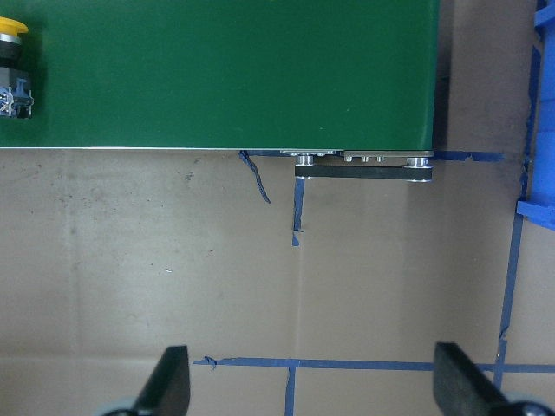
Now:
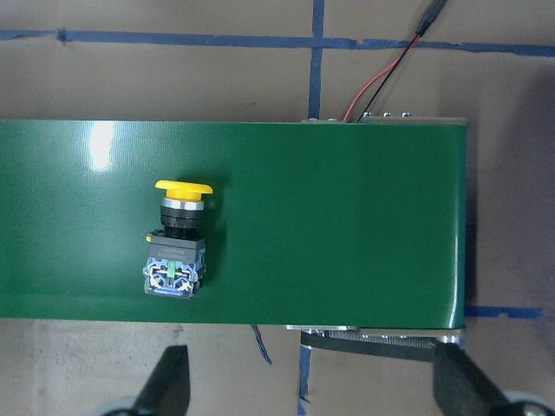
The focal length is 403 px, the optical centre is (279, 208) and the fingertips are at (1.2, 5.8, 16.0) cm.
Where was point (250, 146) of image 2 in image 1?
out of view
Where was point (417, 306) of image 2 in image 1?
[393, 131]
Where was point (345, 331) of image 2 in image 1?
[333, 155]
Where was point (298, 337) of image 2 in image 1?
[292, 173]
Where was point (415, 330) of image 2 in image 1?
[391, 151]
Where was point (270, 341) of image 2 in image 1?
[269, 182]
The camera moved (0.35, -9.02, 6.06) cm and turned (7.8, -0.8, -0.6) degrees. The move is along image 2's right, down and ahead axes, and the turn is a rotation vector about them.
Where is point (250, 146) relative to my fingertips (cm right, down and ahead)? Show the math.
Same point in image 1: out of view, so can't triangulate
Depth ~ 30.1 cm
Right of the camera = (x - centre x) * depth / focal length = (250 - 279) * 30.1 / 403 = -2.2 cm
Down from the camera = (y - centre y) * depth / focal length = (146 - 208) * 30.1 / 403 = -4.6 cm
Offset = (right, down, depth) - fingertips = (-2.2, -4.6, 30.1) - (1.2, 5.8, 16.0) = (-3.4, -10.4, 14.1) cm
Would closing now pinch that exact spot? no
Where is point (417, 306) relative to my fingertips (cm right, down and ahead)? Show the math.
Same point in image 1: (393, 131)
Lens distortion: small
Without the rotation = (393, 131) rotated by (-7.8, 0.8, 0.6) degrees = (398, 188)
Parallax in y = 188 - 306 = -118 px
Pixels from centre = 188 - 208 = -20 px
Depth = (focal length * move down - pixels from centre * move ahead) / parallax = (403 * (-9.02) - (-20) * 6.06) / (-118) = (-3635.06 - (-121.2)) / (-118) = -3513.86 / (-118) = 29.8 cm
Right of the camera = (x - centre x) * depth / focal length = (417 - 279) * 29.8 / 403 = 10.2 cm
Down from the camera = (y - centre y) * depth / focal length = (306 - 208) * 29.8 / 403 = 7.2 cm
Offset = (right, down, depth) - fingertips = (10.2, 7.2, 29.8) - (1.2, 5.8, 16.0) = (9.0, 1.4, 13.8) cm
Would closing now pinch that exact spot? no
